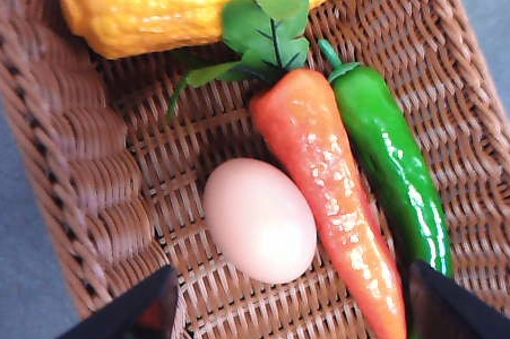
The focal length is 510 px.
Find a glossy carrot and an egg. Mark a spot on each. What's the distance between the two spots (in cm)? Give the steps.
Glossy carrot: at (295, 115), depth ≈ 22.7 cm
Egg: at (260, 223), depth ≈ 21.5 cm
Offset in the image plane ≈ 4.8 cm
Depth offset = 22.7 − 21.5 = 1.2 cm
Distance = √(offset in the image plane² + depth offset²) = √(4.8² + 1.2²) = 4.9 cm
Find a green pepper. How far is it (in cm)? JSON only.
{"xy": [379, 130], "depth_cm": 24.3}
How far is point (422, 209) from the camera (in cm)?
24.6
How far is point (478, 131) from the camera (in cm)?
24.4
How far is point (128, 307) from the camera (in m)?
0.100
